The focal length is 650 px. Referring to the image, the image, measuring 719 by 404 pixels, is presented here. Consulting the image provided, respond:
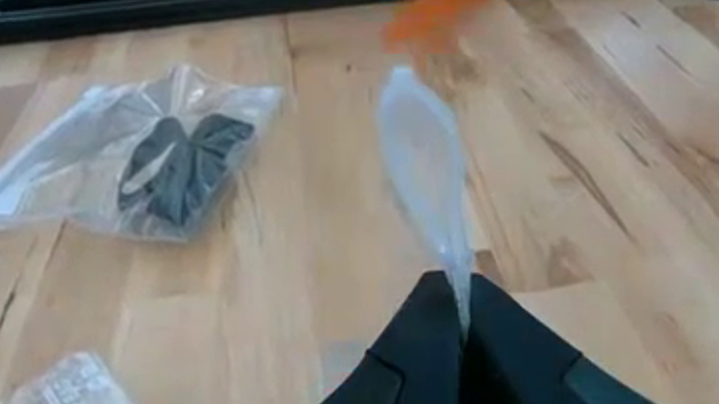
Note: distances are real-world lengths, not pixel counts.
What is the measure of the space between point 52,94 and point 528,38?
355 mm

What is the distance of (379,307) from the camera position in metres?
0.290

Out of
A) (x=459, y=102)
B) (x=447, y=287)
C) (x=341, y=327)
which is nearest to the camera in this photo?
(x=447, y=287)

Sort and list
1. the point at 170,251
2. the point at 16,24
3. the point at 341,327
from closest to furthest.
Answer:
the point at 341,327
the point at 170,251
the point at 16,24

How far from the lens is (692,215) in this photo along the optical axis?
320 mm

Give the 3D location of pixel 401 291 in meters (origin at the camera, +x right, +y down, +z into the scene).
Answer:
(0.020, 0.041, 0.297)

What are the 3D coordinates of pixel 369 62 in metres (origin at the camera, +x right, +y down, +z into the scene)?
(0.008, -0.104, 0.478)

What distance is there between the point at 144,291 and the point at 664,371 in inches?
9.15

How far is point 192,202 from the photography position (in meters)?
0.335

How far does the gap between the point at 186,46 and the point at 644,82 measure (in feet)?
1.142

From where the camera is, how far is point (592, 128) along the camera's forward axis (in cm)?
38.7

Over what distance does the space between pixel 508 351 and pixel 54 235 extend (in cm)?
32.8

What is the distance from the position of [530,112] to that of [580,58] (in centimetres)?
8.8

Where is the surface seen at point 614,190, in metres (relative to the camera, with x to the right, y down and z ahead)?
(0.138, -0.007, 0.341)

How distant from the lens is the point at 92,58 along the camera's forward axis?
51.9 cm

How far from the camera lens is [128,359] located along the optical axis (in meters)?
0.280

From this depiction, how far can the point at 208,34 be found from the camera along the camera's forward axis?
53.8cm

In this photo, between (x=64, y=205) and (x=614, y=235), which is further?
(x=64, y=205)

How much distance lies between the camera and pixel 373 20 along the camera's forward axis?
0.536m

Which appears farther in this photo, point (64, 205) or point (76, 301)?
point (64, 205)

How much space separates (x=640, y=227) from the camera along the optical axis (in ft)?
1.034

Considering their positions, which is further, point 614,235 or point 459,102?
point 459,102

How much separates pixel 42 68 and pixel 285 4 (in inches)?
7.82
